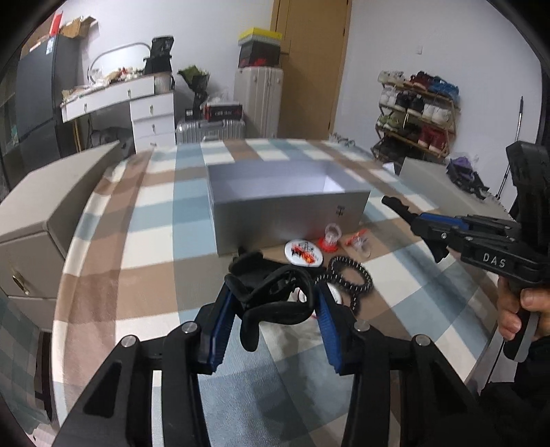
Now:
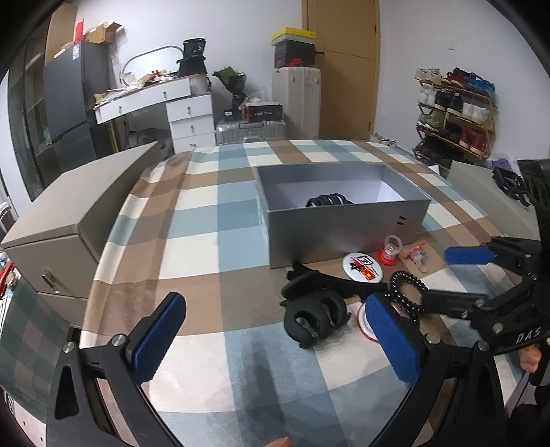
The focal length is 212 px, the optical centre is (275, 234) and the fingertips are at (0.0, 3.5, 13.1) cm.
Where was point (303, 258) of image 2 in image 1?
[248, 245]
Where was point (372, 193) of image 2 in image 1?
[317, 187]
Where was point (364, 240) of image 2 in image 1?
[306, 229]
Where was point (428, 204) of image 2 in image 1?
[367, 196]
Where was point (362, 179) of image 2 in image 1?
[308, 175]
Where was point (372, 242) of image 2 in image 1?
[313, 230]
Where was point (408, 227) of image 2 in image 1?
[348, 216]
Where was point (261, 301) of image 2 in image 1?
[210, 284]
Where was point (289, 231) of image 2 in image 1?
[235, 221]
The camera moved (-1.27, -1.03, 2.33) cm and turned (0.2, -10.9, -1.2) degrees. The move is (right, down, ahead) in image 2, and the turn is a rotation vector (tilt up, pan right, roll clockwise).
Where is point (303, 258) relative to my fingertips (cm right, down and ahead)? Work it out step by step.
In image 1: (248, 245)
Lens distortion: small
Corrected for the turn = (248, 245) rotated by (-0.2, 10.9, 1.2) degrees = (288, 246)
Shift in x = 288 - 303 = -15 px
Pixels from centre = 288 - 275 = 13 px
Depth = (focal length × move right - pixels from centre × move ahead) / shift = (212 × (-1.27) - 13 × 2.33) / (-15) = (-269.24 - 30.29) / (-15) = -299.53 / (-15) = 20.0 cm
Right of the camera = (x - centre x) × depth / focal length = (303 - 275) × 20.0 / 212 = 2.6 cm
Down from the camera = (y - centre y) × depth / focal length = (258 - 234) × 20.0 / 212 = 2.3 cm
Offset = (right, down, depth) - fingertips = (2.6, 2.3, 20.0) - (0.0, 3.5, 13.1) = (2.6, -1.2, 6.9) cm
Between the fingers? no
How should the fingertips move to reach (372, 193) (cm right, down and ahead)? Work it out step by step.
In image 1: (317, 187)
Lens distortion: too large to triangulate
Depth ≈ 28.2 cm
Right of the camera ≈ 14.1 cm
Down from the camera ≈ -6.1 cm
Offset = (right, down, depth) - fingertips = (14.1, -6.1, 28.2) - (0.0, 3.5, 13.1) = (14.1, -9.6, 15.1) cm
Between the fingers? no
